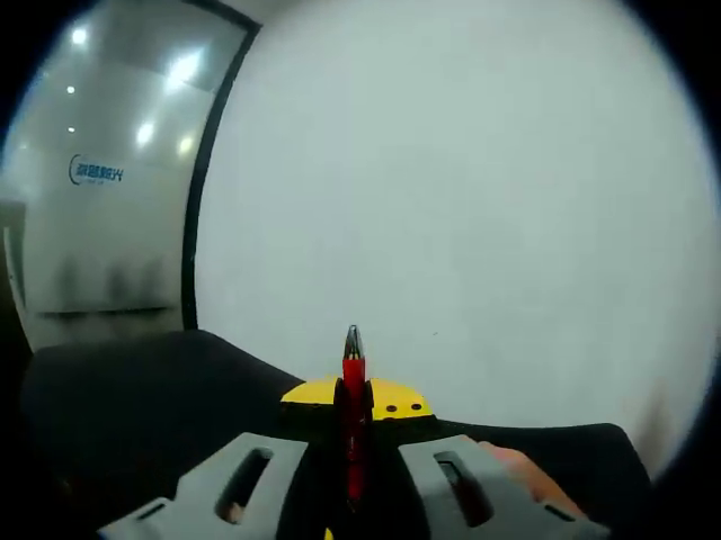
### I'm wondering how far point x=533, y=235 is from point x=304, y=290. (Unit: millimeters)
421

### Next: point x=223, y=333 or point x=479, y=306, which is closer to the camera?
point x=479, y=306

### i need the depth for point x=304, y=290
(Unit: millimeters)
469

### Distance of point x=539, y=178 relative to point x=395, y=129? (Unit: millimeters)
261

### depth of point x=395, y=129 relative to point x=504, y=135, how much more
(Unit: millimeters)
87

